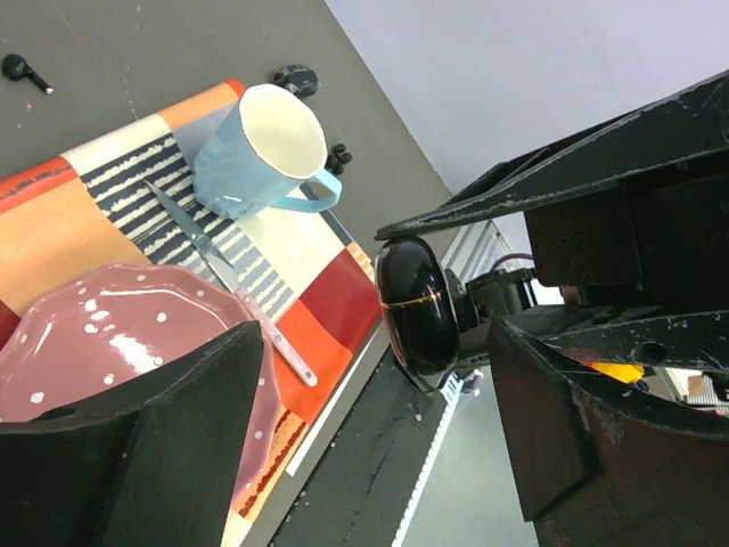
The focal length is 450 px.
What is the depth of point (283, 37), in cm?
56.9
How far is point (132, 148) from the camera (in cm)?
36.2
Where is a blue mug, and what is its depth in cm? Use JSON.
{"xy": [259, 160], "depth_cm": 32.8}
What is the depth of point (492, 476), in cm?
58.9
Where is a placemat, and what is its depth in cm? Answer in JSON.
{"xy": [80, 213], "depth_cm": 32.7}
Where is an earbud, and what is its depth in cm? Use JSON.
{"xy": [18, 73], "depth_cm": 32.4}
